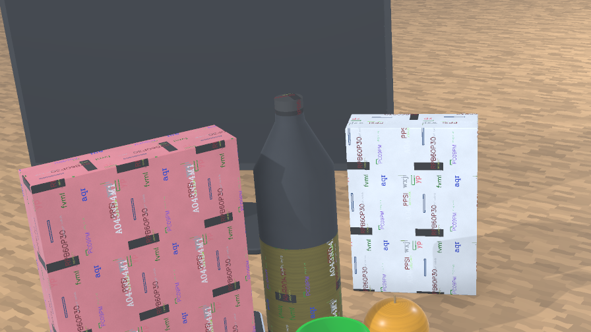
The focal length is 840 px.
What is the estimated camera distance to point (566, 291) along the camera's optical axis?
3.539 ft

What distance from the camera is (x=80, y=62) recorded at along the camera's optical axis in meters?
1.260

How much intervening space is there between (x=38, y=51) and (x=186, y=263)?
562 millimetres

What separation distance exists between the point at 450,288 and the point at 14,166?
0.966 meters

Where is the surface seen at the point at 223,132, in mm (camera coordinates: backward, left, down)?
(-861, 74, -34)

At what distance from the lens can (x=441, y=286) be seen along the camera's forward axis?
3.571 ft

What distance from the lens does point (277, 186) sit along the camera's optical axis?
2.874 feet

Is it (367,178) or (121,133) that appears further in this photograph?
(121,133)

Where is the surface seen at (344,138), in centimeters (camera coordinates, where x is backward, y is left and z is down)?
(-122.8, -7.2, -4.0)

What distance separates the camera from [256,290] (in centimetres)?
113.7

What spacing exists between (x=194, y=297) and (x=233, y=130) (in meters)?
0.425

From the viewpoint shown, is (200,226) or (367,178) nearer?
(200,226)

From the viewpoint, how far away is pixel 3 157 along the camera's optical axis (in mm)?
1721

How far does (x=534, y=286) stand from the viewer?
3.597 ft

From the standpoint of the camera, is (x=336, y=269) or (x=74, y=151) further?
(x=74, y=151)

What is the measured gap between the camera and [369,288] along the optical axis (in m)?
1.111

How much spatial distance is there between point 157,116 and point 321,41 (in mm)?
279
